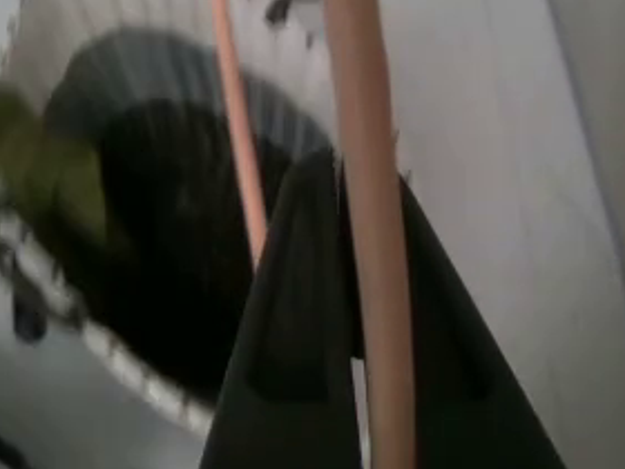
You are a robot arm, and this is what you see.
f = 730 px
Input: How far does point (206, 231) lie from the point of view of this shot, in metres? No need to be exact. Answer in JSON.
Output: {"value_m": 1.07}
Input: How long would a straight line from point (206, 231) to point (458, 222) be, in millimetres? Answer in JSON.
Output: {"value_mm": 407}
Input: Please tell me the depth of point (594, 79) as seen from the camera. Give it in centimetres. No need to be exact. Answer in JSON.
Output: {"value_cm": 120}
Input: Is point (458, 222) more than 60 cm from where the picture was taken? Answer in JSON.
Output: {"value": true}
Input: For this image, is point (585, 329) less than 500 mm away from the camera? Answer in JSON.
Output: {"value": false}
